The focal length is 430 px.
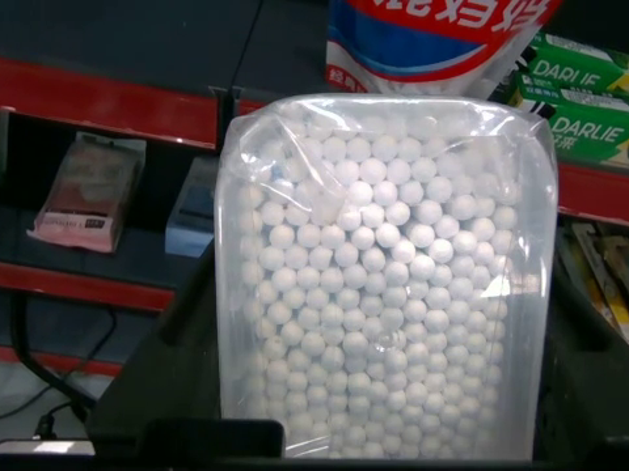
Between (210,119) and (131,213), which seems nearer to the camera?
(210,119)

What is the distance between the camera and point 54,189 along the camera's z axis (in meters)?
0.713

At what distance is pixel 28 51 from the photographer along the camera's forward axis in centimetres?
30.6

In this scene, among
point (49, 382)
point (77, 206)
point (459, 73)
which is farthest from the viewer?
point (49, 382)

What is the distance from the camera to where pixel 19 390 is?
3.427 feet

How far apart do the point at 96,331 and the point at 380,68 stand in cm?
100.5

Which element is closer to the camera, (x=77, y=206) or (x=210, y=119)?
(x=210, y=119)

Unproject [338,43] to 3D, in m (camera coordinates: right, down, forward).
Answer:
(0.016, -0.130, 0.290)

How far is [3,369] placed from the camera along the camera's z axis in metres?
1.061

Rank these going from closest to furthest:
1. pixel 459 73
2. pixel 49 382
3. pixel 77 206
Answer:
pixel 459 73, pixel 77 206, pixel 49 382

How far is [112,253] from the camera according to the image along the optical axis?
0.708 metres

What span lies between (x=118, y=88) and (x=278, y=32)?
13.3 centimetres

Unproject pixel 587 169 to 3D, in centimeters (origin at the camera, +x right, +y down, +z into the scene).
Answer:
(21.1, -5.1, 32.2)

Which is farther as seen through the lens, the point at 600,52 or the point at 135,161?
the point at 135,161

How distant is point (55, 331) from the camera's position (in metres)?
1.030

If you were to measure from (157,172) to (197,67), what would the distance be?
50.5cm

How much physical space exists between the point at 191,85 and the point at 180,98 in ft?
0.041

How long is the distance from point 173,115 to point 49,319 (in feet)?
3.088

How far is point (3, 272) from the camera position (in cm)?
68.7

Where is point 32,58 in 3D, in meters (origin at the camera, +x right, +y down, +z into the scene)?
(-0.195, -0.123, 0.304)

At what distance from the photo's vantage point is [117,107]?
31.2 cm

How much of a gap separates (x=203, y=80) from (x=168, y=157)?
51.9 cm

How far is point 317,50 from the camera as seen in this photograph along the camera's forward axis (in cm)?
34.5
